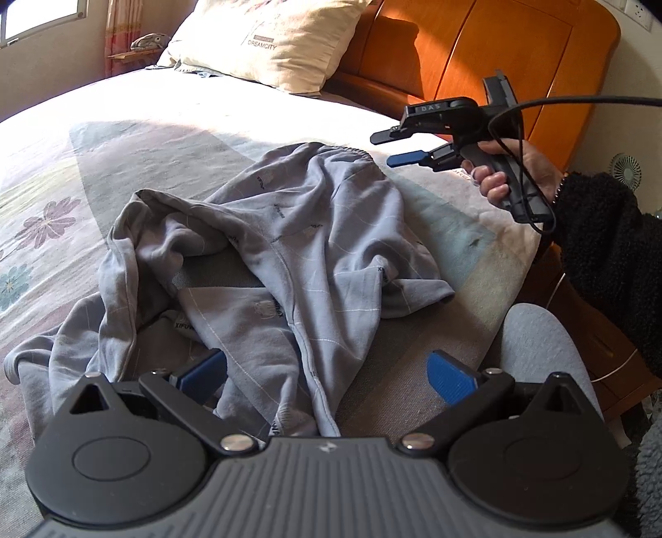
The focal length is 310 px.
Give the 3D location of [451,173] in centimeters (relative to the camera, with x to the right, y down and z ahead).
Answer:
(23.3, -19.9, 52.3)

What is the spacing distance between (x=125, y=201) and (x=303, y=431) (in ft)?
1.12

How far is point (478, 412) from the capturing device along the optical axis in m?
0.07

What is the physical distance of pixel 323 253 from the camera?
299 millimetres

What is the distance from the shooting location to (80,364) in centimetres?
15.9

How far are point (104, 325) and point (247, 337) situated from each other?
0.10m

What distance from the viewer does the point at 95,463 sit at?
0.142 feet

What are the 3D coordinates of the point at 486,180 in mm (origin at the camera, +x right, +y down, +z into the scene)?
(184, -114, 310)

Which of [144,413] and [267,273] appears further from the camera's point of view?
[267,273]

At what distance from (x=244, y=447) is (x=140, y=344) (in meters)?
0.18

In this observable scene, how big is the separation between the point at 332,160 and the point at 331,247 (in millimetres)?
165

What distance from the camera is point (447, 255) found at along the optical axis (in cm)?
35.5

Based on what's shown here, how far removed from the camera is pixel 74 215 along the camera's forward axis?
0.953ft

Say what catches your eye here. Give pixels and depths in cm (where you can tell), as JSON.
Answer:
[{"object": "crumpled blue-grey cotton trousers", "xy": [289, 256], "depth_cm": 28.4}, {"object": "cream pillow", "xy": [265, 42], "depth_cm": 65.9}, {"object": "floral-printed bed", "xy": [61, 199]}, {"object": "orange wooden headboard", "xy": [476, 50], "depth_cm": 52.2}]

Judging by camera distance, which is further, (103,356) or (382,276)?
(382,276)

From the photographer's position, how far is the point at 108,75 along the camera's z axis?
140.9cm

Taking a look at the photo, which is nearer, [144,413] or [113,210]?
[144,413]

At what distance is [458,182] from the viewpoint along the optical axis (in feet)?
1.64
